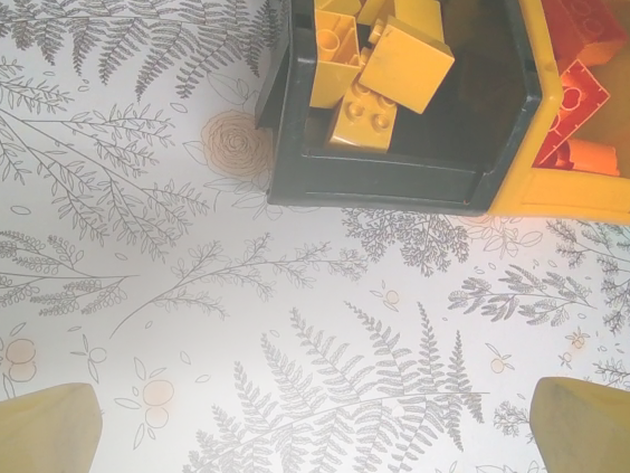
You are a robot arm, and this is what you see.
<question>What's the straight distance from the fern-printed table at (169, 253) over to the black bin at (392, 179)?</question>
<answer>4.4 in</answer>
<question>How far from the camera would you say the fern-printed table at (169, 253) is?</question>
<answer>8.1 in</answer>
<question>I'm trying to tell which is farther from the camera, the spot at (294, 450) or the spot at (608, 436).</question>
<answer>the spot at (294, 450)</answer>
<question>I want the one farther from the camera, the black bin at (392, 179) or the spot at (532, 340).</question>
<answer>the spot at (532, 340)</answer>
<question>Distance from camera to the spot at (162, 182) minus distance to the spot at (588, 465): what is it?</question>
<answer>5.4 in</answer>
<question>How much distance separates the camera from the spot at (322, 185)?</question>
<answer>7.7 in</answer>
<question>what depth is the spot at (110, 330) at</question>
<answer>7.4 in</answer>
